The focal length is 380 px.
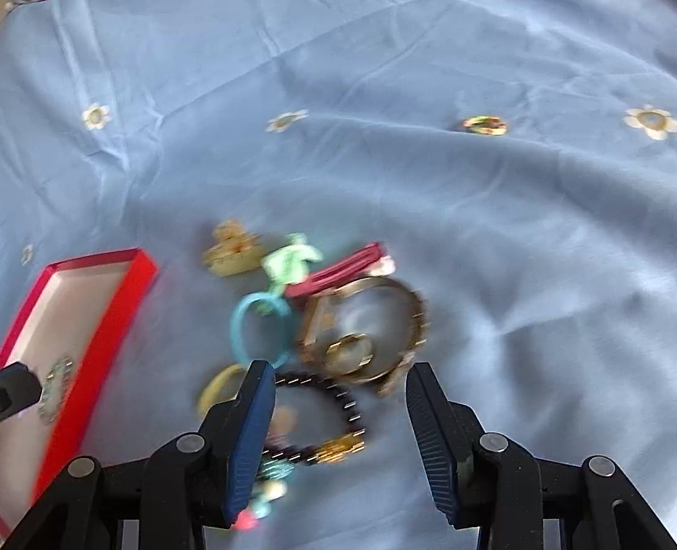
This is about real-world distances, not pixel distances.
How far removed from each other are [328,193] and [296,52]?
250 millimetres

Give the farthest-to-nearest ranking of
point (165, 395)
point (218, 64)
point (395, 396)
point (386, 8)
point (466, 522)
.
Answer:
1. point (218, 64)
2. point (386, 8)
3. point (165, 395)
4. point (395, 396)
5. point (466, 522)

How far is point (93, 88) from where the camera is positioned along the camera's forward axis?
43.7cm

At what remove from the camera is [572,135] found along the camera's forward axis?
0.20 metres

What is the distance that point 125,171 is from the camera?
1.567 feet

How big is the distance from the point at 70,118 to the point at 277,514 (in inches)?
23.83

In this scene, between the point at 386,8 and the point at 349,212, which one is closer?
the point at 349,212

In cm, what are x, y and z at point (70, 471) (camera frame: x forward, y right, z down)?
(6.0, -5.9, 4.3)

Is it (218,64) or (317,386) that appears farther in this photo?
(218,64)

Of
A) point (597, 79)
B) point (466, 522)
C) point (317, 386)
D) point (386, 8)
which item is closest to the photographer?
point (466, 522)

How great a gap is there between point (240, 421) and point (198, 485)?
0.068 feet

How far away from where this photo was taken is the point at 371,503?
13.0cm

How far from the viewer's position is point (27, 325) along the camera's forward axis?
0.34 meters

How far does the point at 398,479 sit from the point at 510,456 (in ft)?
0.25

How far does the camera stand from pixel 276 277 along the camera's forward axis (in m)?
0.20

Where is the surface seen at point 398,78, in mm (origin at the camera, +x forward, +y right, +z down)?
(325, 57, -186)

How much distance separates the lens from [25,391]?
0.13m

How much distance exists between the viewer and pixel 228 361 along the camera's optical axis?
8.34 inches

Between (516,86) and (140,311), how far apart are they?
1.197 feet

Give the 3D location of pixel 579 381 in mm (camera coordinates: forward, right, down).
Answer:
(124, 95, 42)

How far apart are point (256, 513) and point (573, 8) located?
48.9 cm

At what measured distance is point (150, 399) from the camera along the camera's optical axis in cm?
21.7

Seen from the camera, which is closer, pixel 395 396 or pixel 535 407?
pixel 535 407
